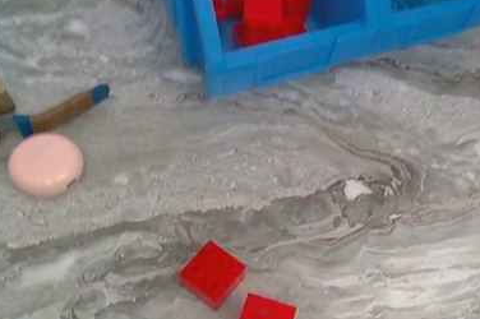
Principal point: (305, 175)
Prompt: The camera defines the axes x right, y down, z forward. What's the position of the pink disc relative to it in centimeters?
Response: -18.1, -0.9, 35.1

